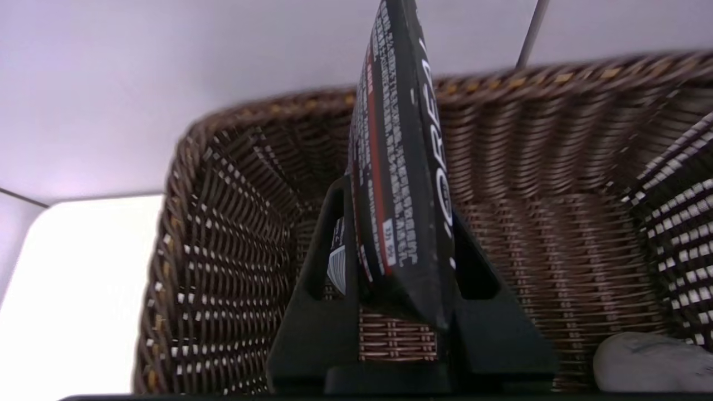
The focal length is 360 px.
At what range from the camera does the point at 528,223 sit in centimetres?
24.5

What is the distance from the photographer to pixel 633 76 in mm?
163

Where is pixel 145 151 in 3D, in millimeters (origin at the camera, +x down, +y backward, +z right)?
(-36, -253, -149)

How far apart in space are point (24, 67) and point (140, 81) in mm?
54

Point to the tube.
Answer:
(400, 167)

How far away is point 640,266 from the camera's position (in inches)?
8.72

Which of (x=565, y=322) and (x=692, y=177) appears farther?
(x=565, y=322)

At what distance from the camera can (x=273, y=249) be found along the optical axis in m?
0.24

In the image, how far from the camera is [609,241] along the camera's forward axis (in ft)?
0.76

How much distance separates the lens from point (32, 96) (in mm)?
199

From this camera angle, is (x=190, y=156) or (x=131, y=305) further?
(x=131, y=305)

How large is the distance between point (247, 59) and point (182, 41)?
29 mm

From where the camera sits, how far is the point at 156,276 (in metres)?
0.17

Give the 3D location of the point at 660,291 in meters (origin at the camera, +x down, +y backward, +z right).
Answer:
(0.052, -0.211, 0.181)

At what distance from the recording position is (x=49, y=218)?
0.33m

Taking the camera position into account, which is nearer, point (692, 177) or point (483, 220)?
point (692, 177)

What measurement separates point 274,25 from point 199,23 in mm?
32

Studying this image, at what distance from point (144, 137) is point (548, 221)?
277mm
